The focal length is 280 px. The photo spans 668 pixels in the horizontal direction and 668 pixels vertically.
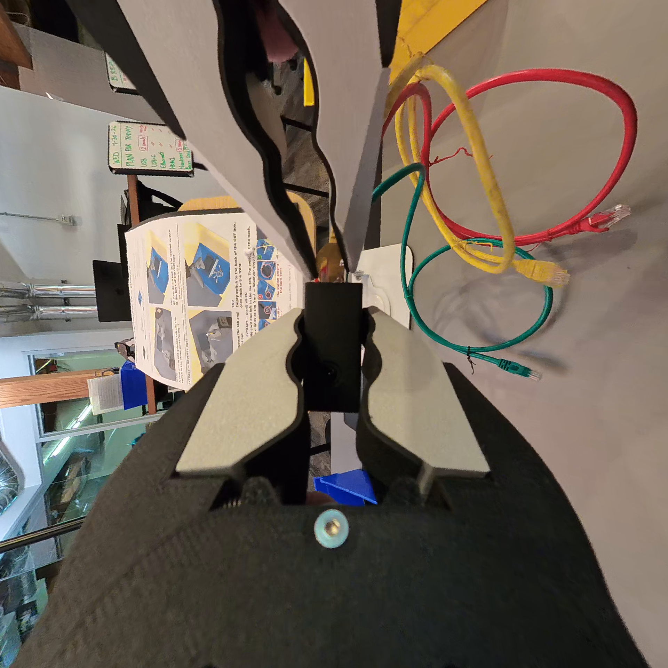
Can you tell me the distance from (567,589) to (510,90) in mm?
422

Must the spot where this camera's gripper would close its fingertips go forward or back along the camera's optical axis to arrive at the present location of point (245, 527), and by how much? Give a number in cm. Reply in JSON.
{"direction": "back", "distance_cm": 9.4}

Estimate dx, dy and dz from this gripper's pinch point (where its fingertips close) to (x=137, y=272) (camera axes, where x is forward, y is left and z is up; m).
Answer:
(0.398, 0.379, 0.109)

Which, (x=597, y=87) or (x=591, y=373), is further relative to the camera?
(x=591, y=373)

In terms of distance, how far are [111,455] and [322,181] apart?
541.3 cm

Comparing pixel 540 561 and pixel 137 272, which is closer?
pixel 540 561

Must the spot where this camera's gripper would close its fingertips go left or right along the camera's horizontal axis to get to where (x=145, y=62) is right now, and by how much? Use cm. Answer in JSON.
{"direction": "left", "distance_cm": 5.3}

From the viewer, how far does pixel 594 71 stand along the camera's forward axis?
24.2cm

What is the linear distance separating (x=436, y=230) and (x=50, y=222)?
476.0cm

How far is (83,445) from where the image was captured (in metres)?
4.293

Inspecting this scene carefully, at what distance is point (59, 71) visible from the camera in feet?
15.230

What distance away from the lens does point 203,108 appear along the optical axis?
8.4 centimetres

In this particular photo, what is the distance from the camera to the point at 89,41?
4959 millimetres

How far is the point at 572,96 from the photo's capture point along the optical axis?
256mm

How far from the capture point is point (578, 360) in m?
0.265

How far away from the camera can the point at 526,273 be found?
0.199 m

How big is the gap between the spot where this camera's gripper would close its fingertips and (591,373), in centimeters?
26.8

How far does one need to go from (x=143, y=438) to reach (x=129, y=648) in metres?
0.040

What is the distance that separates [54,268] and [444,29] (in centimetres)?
469.4

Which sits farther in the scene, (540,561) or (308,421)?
(308,421)

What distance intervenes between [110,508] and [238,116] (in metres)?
0.106

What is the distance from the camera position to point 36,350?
296.3cm

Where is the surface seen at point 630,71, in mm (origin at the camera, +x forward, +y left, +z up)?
(223, -237, 209)

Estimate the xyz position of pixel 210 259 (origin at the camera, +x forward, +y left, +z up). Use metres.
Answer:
(0.430, 0.189, 0.114)

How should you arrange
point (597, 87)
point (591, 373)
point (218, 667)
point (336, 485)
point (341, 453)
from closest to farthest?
point (218, 667)
point (597, 87)
point (591, 373)
point (336, 485)
point (341, 453)

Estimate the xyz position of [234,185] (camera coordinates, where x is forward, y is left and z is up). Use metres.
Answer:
(0.097, 0.034, 0.051)

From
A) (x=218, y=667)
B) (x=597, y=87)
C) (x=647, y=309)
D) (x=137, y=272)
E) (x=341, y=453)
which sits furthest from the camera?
(x=341, y=453)
